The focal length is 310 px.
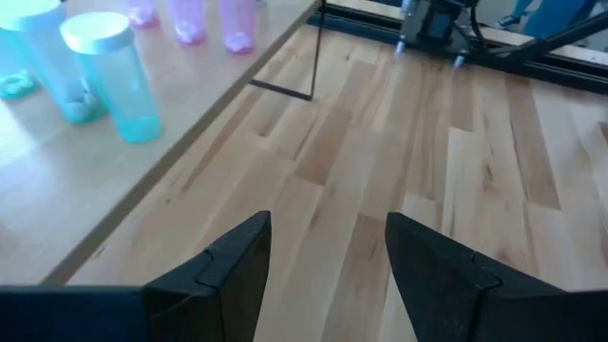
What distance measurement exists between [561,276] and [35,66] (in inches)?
17.28

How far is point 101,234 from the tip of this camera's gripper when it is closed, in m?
0.110

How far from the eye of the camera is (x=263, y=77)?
472 mm

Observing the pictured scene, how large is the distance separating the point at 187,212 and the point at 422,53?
0.488 meters

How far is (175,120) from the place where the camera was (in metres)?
0.187

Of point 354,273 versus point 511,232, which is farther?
point 511,232

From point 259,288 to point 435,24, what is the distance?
0.582m

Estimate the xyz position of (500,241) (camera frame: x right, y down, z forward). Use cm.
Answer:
(20.2, 7.1, 31.7)

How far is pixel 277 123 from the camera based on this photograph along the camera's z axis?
40.7 cm

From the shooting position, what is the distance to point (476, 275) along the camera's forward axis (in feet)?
0.209

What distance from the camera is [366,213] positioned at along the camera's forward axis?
0.327m

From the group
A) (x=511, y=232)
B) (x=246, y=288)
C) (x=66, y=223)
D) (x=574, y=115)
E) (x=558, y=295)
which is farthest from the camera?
(x=574, y=115)

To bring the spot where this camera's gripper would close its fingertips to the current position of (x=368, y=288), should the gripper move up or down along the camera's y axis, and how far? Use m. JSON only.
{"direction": "down", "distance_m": 0.085}

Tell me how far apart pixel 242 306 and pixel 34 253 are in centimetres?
11.5

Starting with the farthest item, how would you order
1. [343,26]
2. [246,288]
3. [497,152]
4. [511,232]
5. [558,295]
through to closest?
[343,26], [497,152], [511,232], [246,288], [558,295]

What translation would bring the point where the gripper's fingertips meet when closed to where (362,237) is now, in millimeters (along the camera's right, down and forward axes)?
(46, 46, 199)

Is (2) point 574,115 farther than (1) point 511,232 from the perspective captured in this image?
Yes

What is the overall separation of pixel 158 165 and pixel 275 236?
160mm

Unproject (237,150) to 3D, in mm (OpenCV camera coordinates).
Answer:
(-83, -27, 370)

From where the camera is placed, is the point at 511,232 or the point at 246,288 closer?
the point at 246,288

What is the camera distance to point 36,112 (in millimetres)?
181

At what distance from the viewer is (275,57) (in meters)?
0.512

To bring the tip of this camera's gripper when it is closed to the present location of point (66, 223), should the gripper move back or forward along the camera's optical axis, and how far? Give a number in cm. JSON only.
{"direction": "forward", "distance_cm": 2.8}

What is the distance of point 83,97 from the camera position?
0.576ft

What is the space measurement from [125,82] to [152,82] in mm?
73

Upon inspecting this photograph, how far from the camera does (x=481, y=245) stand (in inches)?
12.31

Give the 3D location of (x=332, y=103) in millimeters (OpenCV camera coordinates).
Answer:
(39, -101, 443)
